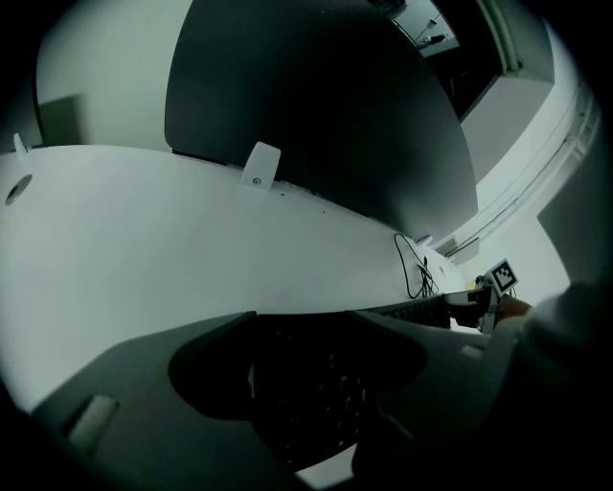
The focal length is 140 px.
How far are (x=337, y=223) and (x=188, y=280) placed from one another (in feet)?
0.709

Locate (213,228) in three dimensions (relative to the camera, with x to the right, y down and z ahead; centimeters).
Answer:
(-8.9, -1.4, 12.8)

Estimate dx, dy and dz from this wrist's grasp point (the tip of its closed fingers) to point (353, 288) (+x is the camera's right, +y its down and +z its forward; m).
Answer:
(0.057, 0.006, 0.067)

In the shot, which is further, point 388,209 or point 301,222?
point 388,209

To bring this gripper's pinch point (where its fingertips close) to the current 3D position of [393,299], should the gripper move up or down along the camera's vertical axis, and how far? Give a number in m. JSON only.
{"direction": "down", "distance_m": 0.040}

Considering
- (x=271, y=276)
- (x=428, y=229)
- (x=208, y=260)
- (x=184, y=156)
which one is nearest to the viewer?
(x=208, y=260)

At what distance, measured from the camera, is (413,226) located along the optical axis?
354 millimetres

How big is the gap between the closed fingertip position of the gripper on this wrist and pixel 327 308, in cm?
4.0

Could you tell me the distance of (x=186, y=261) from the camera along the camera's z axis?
0.100 metres

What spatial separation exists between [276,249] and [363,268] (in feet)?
0.446

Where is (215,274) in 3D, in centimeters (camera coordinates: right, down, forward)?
(-7.4, 2.7, 10.8)

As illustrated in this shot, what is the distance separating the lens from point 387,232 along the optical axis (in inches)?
13.25

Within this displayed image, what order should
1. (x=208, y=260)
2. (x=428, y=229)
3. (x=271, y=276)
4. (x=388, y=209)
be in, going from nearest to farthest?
(x=208, y=260) < (x=271, y=276) < (x=388, y=209) < (x=428, y=229)

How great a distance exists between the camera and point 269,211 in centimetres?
17.8

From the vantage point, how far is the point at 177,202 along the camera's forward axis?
120 millimetres

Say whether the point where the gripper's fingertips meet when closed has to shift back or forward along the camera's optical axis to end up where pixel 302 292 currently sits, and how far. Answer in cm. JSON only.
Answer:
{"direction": "forward", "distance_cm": 3.0}

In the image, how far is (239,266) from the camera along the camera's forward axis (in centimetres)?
12.3

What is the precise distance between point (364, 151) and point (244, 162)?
0.167 m

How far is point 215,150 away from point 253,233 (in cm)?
12.4

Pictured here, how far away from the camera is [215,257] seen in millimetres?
116

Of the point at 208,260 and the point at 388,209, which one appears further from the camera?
the point at 388,209

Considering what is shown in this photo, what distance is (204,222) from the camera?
12.6cm

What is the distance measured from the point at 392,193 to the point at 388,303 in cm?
20.1

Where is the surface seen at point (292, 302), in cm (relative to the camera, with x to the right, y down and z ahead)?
(-1.1, 5.6, 12.9)

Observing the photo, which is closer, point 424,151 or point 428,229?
point 424,151

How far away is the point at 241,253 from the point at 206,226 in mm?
45

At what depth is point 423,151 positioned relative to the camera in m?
0.168
